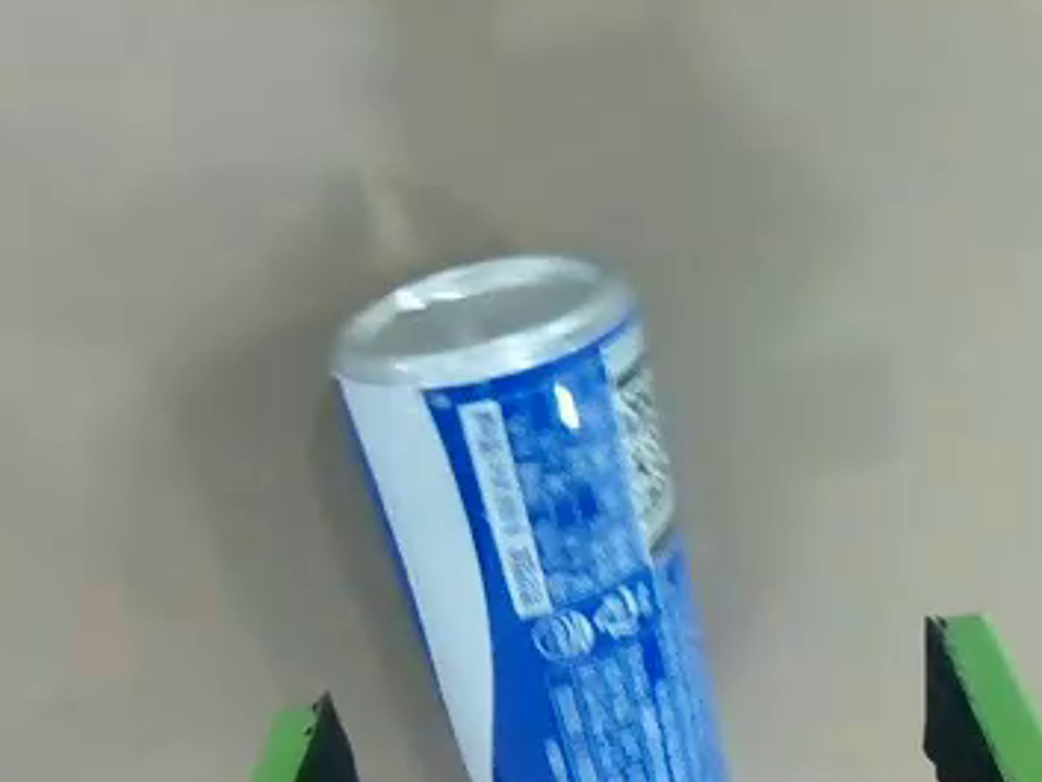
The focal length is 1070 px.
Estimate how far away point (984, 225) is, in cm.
22.6
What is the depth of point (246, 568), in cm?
21.2
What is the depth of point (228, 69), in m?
0.181
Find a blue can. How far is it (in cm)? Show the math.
Pixel: (541, 627)
Edges: (426, 643), (687, 559)
Span in the image = √((687 − 426)² + (643 − 559)²) = 274 px
Real span ≈ 4.9 cm
Distance = focal length × real span / span in the image = 1070 × 4.9 / 274 = 19.1 cm
